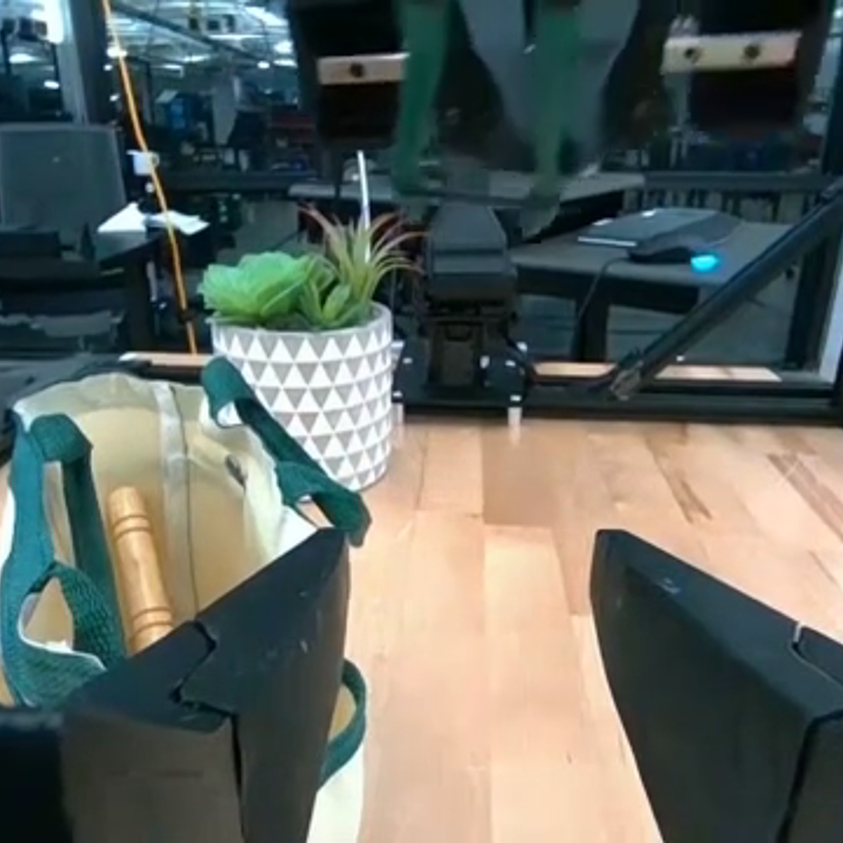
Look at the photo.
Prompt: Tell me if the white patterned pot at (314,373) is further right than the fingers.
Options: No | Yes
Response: No

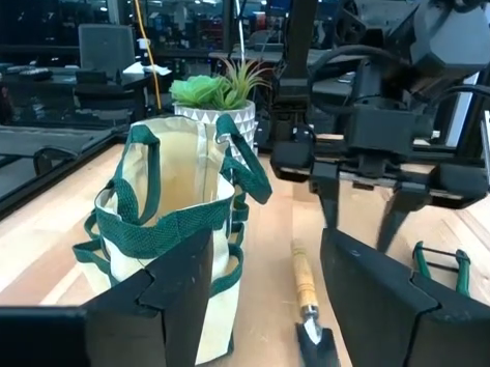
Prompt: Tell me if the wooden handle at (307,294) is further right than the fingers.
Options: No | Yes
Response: Yes

